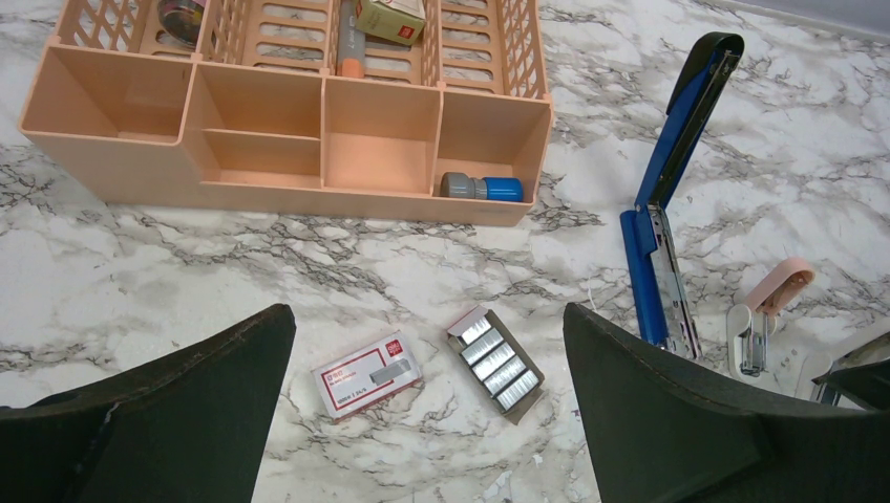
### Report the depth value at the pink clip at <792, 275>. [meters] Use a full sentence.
Along the camera's viewing axis, the pink clip at <792, 275> is 0.361m out.

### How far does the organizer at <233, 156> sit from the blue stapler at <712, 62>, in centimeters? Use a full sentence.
The actual distance between the blue stapler at <712, 62> and the organizer at <233, 156> is close to 35.2cm.

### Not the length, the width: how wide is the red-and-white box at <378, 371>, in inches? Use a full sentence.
A gripper closing on the red-and-white box at <378, 371> needs an opening of about 1.5in.

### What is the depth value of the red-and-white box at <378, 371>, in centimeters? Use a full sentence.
From where the picture was taken, the red-and-white box at <378, 371> is about 31.5cm away.

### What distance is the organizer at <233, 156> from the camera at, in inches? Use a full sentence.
The distance between the lens and the organizer at <233, 156> is 13.0in.

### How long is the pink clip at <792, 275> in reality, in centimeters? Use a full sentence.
The longest measurement of the pink clip at <792, 275> is around 5.6cm.

